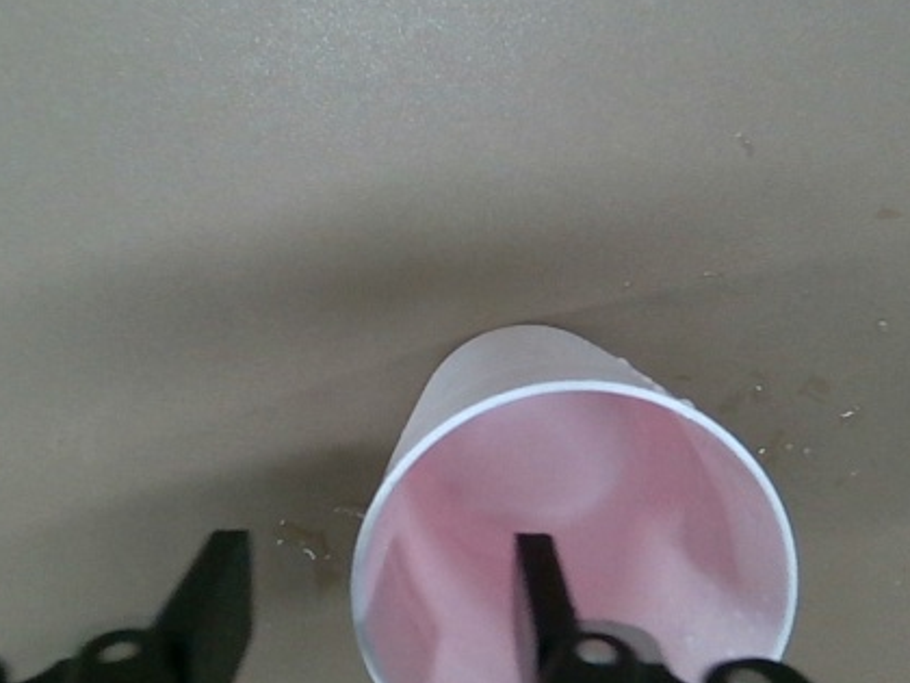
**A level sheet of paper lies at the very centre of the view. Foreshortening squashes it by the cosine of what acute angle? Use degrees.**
15

